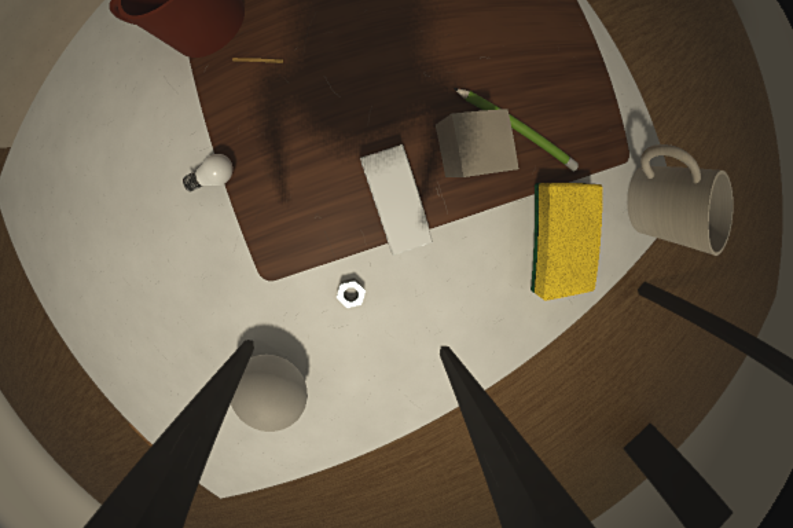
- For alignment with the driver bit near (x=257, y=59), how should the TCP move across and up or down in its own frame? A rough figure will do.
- 7 centimeters to the left; 17 centimeters up
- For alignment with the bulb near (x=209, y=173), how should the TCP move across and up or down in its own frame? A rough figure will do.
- 10 centimeters to the left; 8 centimeters up
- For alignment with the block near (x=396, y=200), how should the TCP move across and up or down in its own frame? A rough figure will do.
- 3 centimeters to the right; 6 centimeters up
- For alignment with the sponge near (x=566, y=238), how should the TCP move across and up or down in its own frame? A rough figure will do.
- 18 centimeters to the right; 3 centimeters up
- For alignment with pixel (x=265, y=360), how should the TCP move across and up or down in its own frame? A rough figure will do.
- 7 centimeters to the left; 6 centimeters down
